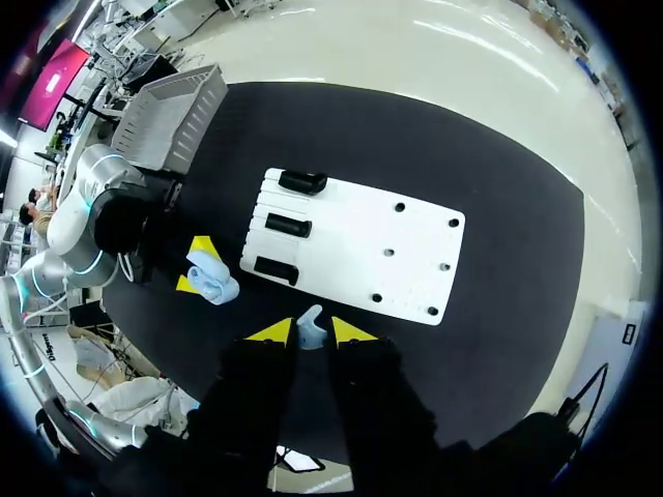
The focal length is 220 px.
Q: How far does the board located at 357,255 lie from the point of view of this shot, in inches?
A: 11.0 in
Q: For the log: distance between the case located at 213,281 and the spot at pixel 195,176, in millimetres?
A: 271 mm
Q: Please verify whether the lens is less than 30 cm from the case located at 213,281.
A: yes
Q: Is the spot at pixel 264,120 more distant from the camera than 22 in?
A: no
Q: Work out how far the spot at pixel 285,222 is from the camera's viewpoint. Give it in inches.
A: 10.9 in
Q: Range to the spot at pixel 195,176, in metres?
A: 0.347 m
